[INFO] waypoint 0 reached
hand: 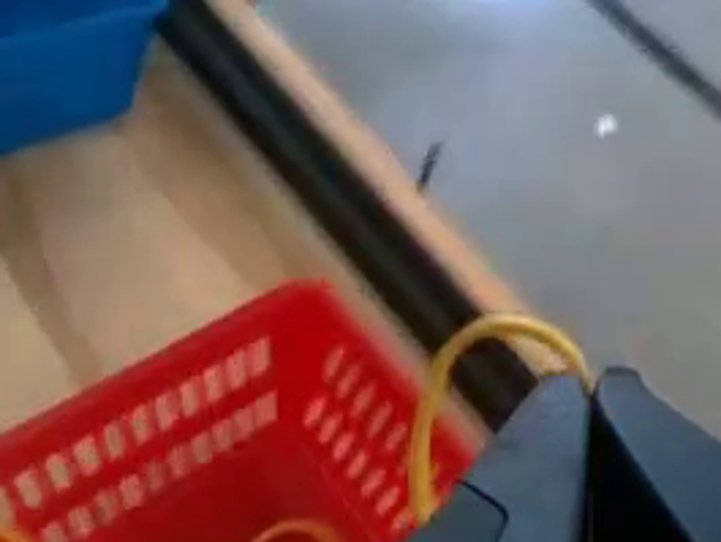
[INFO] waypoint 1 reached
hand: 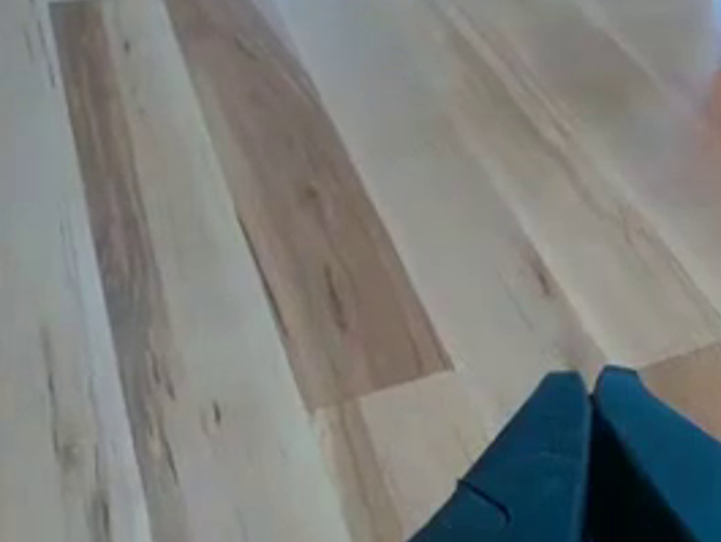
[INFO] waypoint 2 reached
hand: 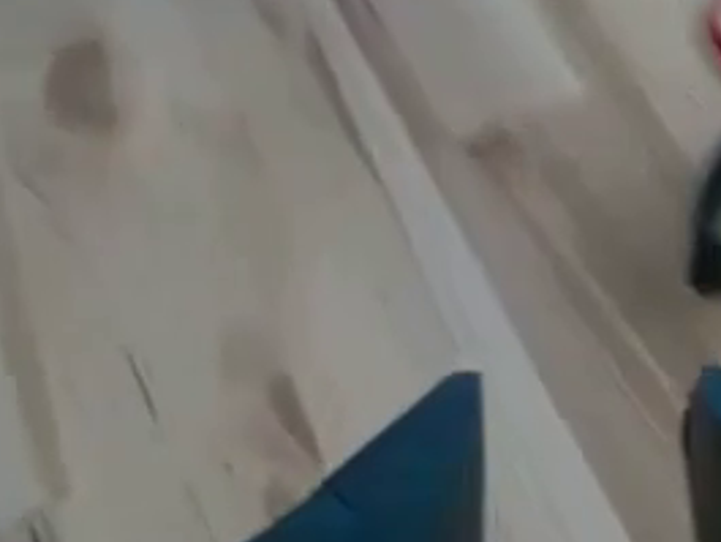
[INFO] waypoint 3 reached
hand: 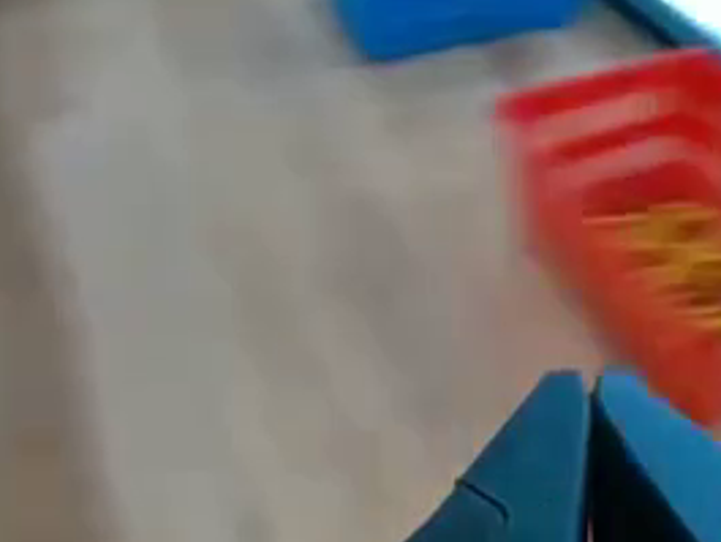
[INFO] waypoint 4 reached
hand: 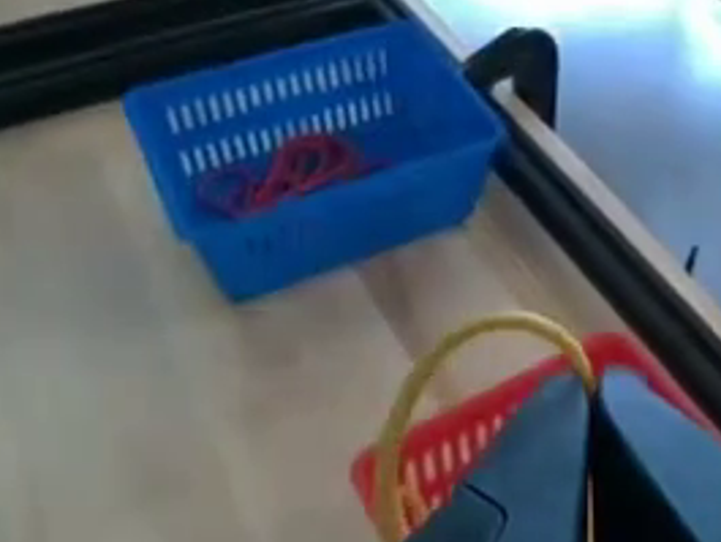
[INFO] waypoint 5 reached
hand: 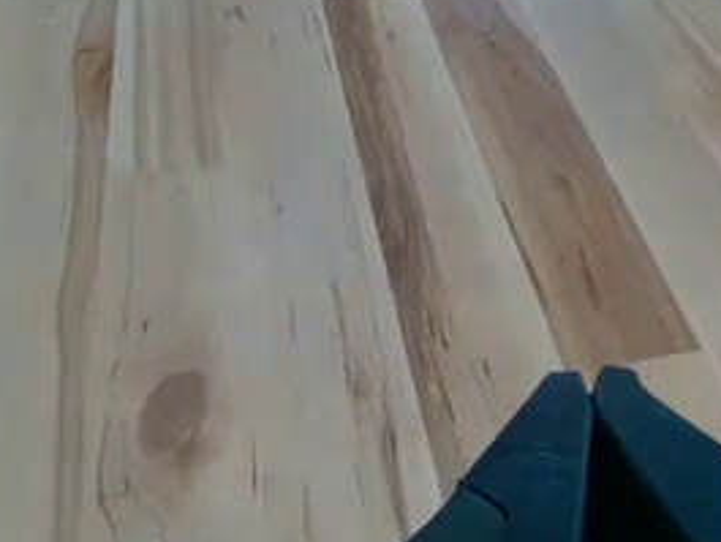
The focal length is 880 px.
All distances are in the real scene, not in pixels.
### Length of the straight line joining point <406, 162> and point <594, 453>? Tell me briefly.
About 25.1 centimetres, straight-line.

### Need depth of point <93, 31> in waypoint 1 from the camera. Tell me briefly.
Close to 37.4 centimetres.

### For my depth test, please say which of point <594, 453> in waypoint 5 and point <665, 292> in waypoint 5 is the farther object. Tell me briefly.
Point <665, 292> in waypoint 5 is further.

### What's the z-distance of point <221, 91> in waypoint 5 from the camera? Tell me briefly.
35.9 centimetres or so.

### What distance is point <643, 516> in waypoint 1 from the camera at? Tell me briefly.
Estimated at 7.2 centimetres.

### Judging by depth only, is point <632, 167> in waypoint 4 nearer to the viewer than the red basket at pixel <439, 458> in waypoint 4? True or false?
False.

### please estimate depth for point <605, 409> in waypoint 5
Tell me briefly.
I'd estimate 8.8 centimetres.

